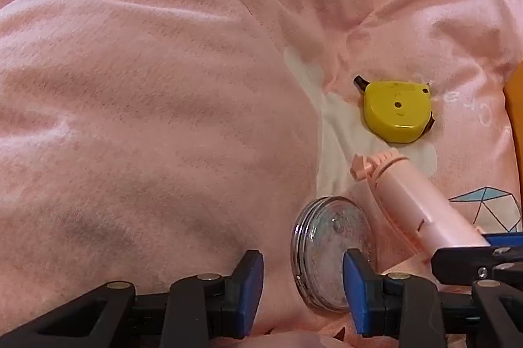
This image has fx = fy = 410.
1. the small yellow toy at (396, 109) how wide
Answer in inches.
About 2.1 inches across.
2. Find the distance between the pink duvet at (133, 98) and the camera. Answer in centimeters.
It's 13.2 centimeters away.
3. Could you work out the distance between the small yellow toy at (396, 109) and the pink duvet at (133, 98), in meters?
~0.213 meters
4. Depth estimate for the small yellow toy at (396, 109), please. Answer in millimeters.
It's 302 millimeters away.
